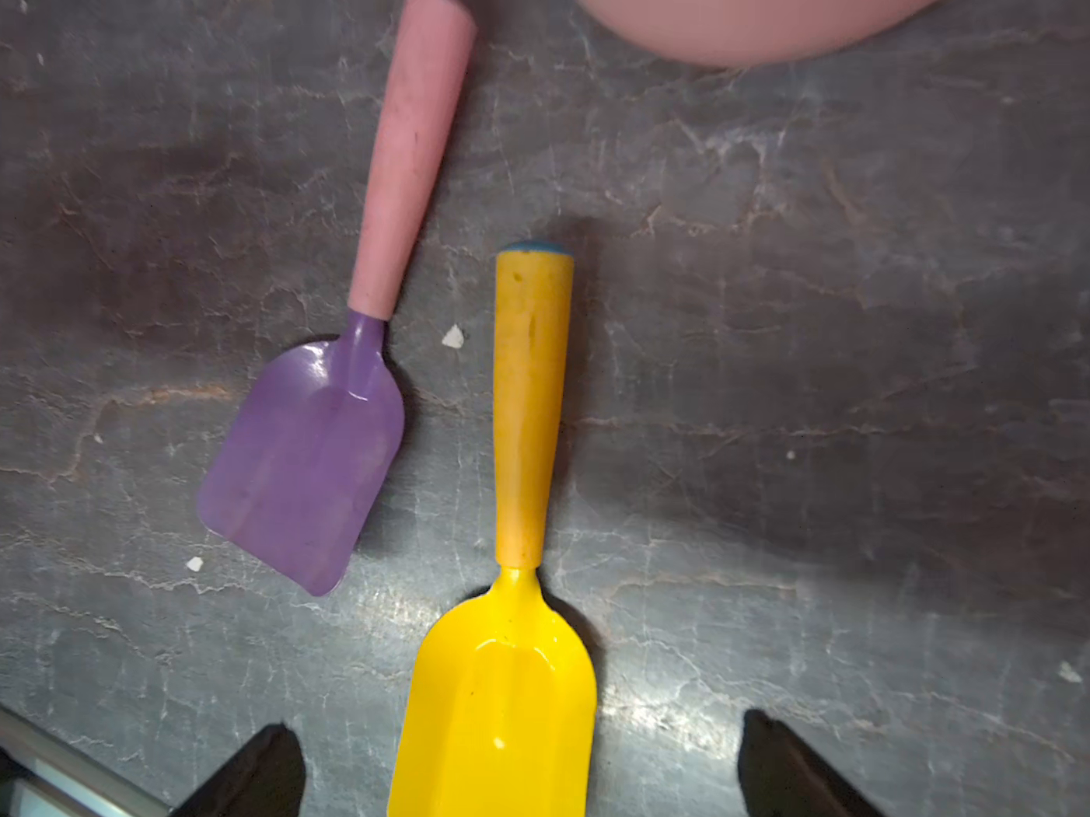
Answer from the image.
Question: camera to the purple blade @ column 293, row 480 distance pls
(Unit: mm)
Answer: 214 millimetres.

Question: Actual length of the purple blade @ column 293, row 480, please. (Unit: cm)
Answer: 10.0 centimetres.

